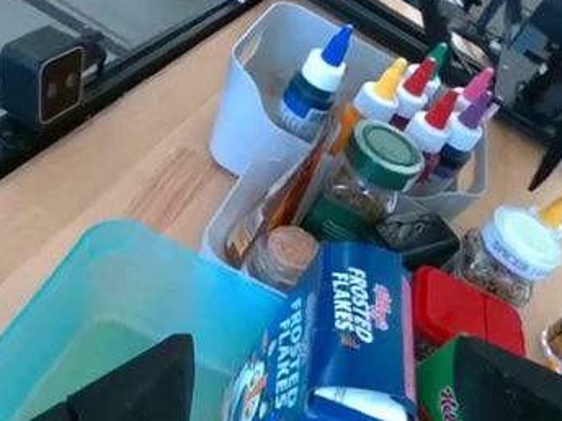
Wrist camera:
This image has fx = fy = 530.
Q: How far ahead of the fingertips, along the gripper's axis, is the green-lidded jar at column 383, row 159?
A: 18.9 cm forward.
Q: how much up/down does the arm need to go, in the gripper's own frame, to face the yellow-tipped bottle at column 374, row 103 straight on
A: 3.5 cm up.
Q: L/R offset to the teal tray at column 131, row 291 from the tips?
A: 8.6 cm to the left.
Q: Where does the green-lidded jar at column 383, row 159 sit laterally compared with the fingertips?
A: 4.3 cm to the right to line up with the green-lidded jar at column 383, row 159.
Q: Determine, in the wrist camera frame, whether the TCP must shift up or down to point straight at the green-lidded jar at column 383, row 159.
A: Camera frame says up.
Q: Sideways move to line up with the yellow-tipped bottle at column 374, row 103, please.
A: Close to 5.0 cm to the right.
Q: Would a 8.5 cm advance of the TCP along its approach vector fall short of the teal tray at column 131, row 291? True or false?
A: True.
Q: Along the gripper's forward direction, how far do the fingertips have left to the yellow-tipped bottle at column 374, row 103?
A: 26.3 cm more.
